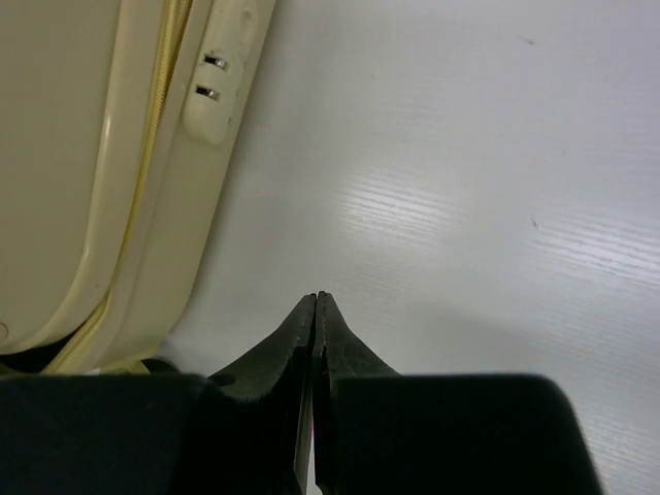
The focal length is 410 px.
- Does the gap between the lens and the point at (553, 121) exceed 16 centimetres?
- Yes.
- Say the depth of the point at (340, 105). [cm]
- 28.2 centimetres.
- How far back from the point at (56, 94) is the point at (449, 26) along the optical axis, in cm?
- 9.8 centimetres.
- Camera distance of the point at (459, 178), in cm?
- 25.3 centimetres.
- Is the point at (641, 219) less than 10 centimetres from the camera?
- No.
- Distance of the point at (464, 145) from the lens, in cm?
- 25.3 centimetres.
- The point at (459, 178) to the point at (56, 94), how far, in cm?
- 21.1 centimetres.
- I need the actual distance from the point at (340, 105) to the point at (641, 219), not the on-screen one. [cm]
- 19.3 centimetres.
